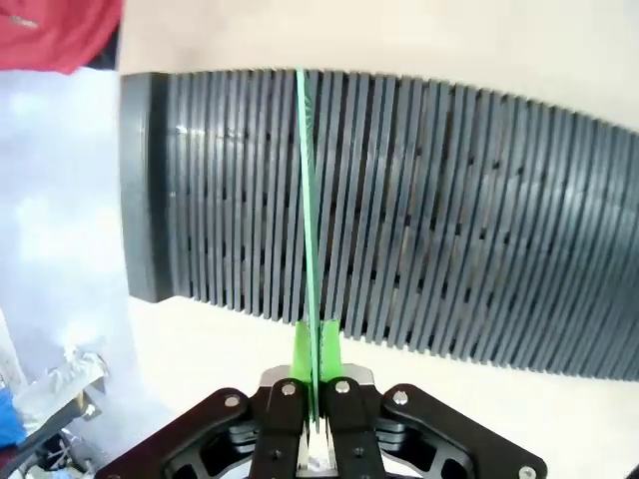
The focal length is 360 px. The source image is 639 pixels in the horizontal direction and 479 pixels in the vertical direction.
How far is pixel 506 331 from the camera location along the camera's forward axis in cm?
22.0

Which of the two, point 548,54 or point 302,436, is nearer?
point 302,436

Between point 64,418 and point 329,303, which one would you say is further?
point 64,418

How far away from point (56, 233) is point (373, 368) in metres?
2.040

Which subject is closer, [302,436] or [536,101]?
[302,436]

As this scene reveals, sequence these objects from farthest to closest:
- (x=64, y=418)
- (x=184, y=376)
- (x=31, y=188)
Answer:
(x=64, y=418) → (x=31, y=188) → (x=184, y=376)

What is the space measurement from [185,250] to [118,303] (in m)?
1.635

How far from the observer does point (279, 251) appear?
24.9cm

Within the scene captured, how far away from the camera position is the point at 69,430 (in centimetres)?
232.6

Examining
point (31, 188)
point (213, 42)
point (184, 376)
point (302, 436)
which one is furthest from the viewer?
point (31, 188)

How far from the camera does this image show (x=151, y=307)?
32.6 centimetres

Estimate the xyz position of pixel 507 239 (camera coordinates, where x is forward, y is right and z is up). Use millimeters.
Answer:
(206, 118, 4)

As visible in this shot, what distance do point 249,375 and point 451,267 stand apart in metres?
0.201

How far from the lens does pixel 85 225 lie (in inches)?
60.65

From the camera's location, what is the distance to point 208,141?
0.785 ft

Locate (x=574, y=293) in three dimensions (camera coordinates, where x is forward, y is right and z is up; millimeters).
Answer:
(198, 171, -33)

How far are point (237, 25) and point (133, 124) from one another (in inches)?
4.10

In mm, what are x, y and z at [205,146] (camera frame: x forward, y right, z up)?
(239, -80, 69)

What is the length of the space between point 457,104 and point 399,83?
37mm

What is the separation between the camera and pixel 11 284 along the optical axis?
1.990 m

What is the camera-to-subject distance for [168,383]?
354mm

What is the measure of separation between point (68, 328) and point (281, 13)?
233.2 centimetres

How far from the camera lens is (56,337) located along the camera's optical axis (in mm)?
1927
